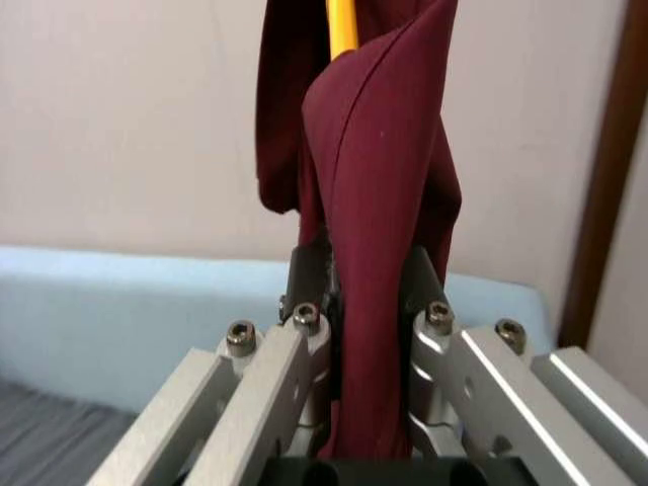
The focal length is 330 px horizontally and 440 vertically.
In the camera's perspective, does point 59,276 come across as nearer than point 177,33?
No

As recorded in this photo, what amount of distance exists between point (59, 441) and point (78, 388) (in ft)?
0.510

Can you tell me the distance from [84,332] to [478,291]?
3.523 ft

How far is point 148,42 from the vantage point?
0.687 metres

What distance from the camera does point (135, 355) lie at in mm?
940

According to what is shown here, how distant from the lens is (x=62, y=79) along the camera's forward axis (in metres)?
0.780

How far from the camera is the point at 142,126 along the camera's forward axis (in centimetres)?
76.2

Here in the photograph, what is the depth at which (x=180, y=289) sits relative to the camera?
32.99 inches

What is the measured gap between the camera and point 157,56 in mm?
692

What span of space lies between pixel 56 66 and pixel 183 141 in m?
0.344

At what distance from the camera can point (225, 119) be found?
702 mm

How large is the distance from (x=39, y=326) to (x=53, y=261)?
17.6cm

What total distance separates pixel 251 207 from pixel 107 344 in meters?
0.574

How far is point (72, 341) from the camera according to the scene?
999mm

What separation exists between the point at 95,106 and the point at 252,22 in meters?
0.444

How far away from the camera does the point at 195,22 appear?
0.645 meters

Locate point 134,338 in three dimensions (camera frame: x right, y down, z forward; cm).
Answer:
(-52.4, 20.0, 92.2)

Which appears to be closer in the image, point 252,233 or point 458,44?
point 458,44

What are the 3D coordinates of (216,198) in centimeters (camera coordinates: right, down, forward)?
(-24.8, -8.1, 78.5)

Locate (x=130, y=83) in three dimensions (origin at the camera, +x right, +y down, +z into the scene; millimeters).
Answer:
(-425, -269, 731)

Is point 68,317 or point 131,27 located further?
point 68,317
